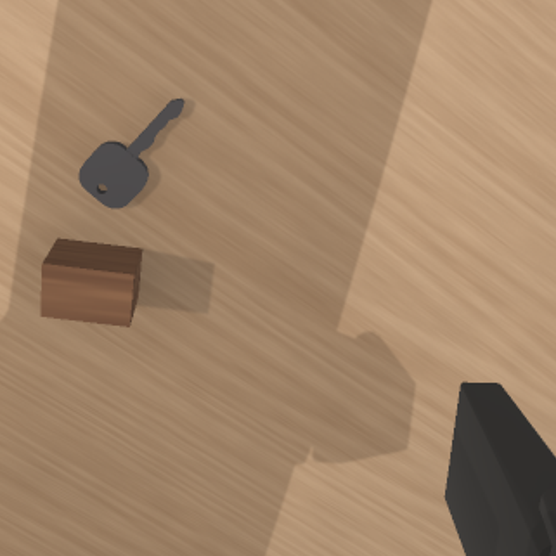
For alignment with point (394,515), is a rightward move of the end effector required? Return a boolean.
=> True
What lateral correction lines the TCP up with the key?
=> 33 mm left
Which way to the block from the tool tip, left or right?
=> Left
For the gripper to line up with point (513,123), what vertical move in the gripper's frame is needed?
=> 15 mm up
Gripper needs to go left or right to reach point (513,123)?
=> Right
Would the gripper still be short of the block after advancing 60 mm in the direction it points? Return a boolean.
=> True
